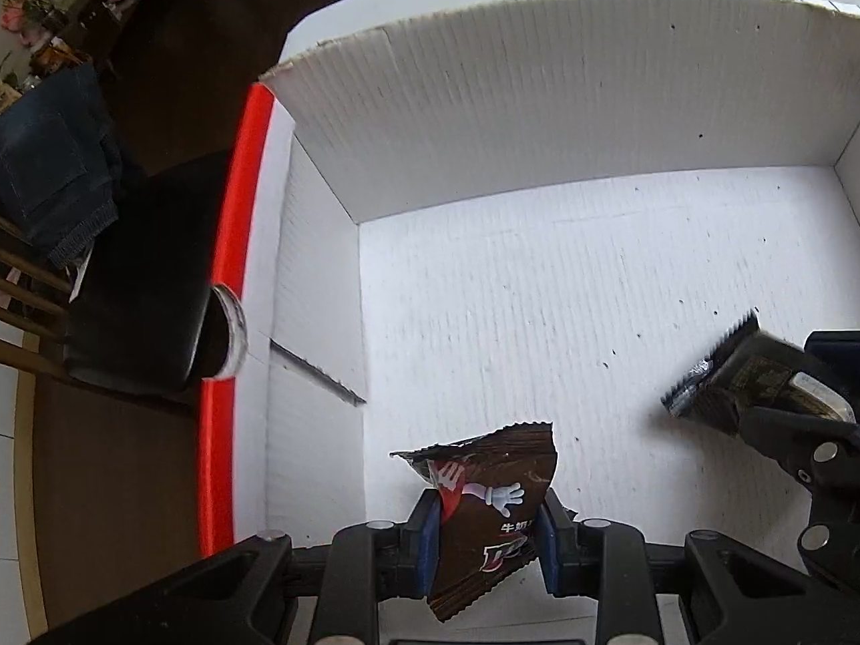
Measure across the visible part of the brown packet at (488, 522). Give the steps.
True size ~ 4.1 cm
Opposite edges: (470, 439), (502, 579)
Size in the image = sqrt((502 - 470)**2 + (579 - 439)**2) = 144 px
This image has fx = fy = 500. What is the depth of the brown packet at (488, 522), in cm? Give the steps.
Distance = focal length * true size / size in the image = 500 * 4.1 / 144 = 14.2 cm
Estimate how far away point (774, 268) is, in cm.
21.1
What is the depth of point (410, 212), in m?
0.25
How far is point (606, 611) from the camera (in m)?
0.07
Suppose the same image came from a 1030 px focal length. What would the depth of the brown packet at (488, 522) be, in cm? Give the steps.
Distance = focal length * true size / size in the image = 1030 * 4.1 / 144 = 29.3 cm
